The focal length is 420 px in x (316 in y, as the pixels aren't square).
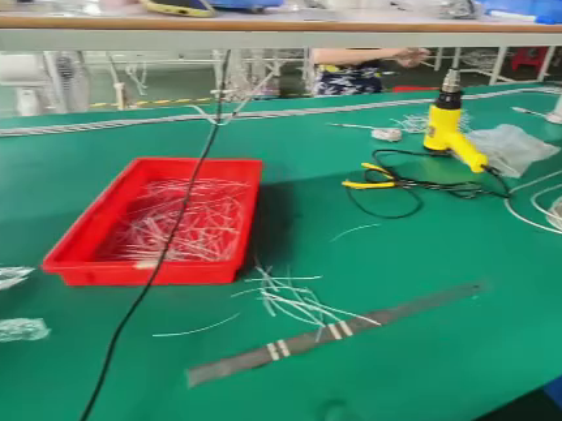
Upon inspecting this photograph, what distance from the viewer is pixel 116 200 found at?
0.778m

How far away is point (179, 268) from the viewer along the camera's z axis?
0.644m

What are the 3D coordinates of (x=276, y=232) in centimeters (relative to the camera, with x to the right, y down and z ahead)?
(-0.6, 4.8, 77.0)

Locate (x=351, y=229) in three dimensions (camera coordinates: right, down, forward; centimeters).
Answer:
(12.6, 4.3, 75.9)

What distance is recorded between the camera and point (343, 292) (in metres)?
0.625

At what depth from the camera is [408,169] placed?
3.084 feet

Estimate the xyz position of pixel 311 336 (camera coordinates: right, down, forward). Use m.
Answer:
(0.042, 0.201, 0.569)

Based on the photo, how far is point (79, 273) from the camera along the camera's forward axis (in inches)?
24.63

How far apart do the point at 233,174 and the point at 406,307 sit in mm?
463

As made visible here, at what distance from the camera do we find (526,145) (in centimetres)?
106.0

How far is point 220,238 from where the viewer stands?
738 mm

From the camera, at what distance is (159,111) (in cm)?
136.6

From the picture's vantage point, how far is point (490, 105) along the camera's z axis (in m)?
1.385
